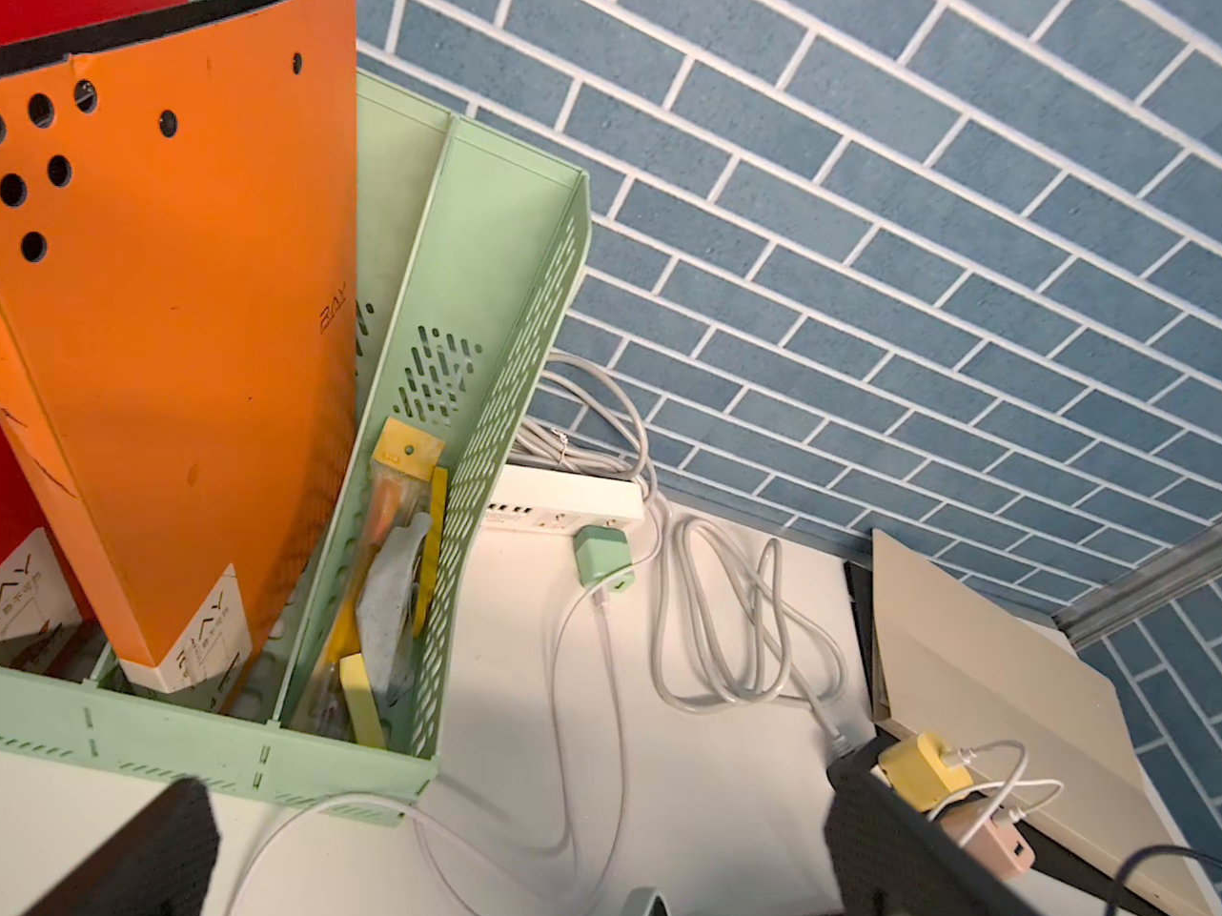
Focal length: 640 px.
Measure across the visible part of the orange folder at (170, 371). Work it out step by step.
Actual size ≈ 30.9 cm
Edges: (91, 27), (240, 673)
Apparent size = √((240 − 91)² + (673 − 27)²) = 663 px
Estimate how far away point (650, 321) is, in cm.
55.8
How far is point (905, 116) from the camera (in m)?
0.439
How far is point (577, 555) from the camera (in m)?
0.548
